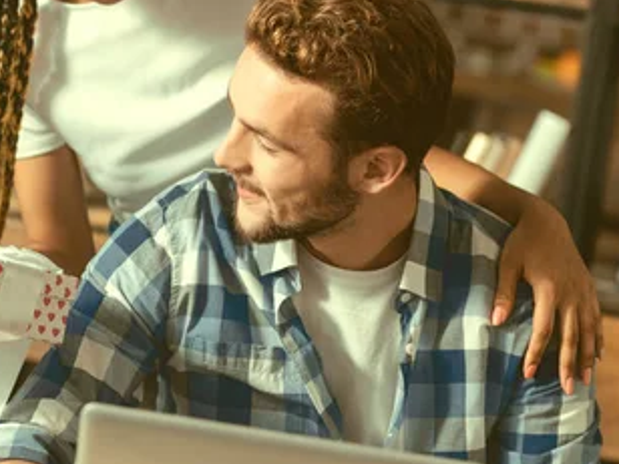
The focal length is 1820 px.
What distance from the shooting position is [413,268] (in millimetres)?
1841

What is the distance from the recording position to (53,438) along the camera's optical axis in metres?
1.73

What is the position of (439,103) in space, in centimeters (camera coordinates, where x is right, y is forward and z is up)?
(13, 184, 13)

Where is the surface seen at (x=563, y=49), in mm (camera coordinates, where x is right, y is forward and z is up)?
(928, 6644, 668)

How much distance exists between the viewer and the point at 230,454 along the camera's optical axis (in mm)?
1225

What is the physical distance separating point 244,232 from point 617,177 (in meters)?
4.63

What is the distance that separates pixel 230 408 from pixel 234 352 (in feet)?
0.19

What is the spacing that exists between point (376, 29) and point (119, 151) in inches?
23.3

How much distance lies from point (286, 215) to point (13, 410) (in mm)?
324

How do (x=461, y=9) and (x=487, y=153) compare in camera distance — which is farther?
(x=461, y=9)

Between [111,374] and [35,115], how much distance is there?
1.81ft

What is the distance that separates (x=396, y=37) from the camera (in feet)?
5.81

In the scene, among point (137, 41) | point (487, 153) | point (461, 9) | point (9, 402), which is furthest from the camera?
point (461, 9)

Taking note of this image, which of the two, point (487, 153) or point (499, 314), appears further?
point (487, 153)

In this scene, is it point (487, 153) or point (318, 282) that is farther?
point (487, 153)

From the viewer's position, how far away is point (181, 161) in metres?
2.26

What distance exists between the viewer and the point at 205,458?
48.3 inches

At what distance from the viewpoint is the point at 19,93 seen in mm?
2187

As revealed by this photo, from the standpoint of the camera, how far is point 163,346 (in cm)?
188

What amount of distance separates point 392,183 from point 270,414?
27 centimetres

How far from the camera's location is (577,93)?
3.10 meters

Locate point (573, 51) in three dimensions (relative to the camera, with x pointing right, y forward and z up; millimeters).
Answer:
(957, 6594, 655)

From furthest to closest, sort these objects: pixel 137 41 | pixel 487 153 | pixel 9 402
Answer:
pixel 487 153
pixel 137 41
pixel 9 402
